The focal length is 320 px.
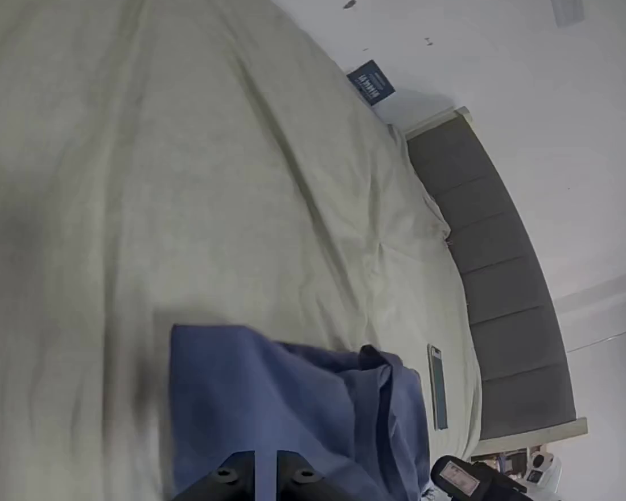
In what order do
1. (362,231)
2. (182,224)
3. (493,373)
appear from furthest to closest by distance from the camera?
(493,373) > (362,231) > (182,224)

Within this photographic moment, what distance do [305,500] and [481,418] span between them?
2.978 feet

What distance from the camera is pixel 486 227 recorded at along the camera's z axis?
37.56 inches

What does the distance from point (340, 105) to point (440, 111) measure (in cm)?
78.9

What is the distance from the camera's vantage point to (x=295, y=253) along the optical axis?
0.302 metres

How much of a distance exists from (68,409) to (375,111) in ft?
4.511

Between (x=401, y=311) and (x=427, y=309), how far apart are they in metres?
0.161

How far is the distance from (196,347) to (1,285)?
104mm

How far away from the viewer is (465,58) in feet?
3.434

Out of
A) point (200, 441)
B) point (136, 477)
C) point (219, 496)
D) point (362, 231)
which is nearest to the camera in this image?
point (219, 496)

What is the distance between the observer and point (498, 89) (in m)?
1.159

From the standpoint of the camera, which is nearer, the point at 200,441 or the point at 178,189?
the point at 200,441

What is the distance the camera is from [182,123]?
236 millimetres

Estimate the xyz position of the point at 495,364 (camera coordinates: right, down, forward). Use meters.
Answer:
(0.519, 0.287, 0.779)

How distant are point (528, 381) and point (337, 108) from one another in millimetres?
817

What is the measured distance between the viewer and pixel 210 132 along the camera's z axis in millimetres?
262

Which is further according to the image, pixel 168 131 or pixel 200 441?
pixel 168 131

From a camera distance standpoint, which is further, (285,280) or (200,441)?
(285,280)

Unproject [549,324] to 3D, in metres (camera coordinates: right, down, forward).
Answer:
(0.660, 0.166, 0.737)

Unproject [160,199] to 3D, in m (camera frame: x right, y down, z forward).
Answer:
(-0.095, -0.035, 0.191)

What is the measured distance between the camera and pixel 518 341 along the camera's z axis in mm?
770

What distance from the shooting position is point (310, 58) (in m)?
0.701

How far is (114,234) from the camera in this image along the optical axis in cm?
15.3
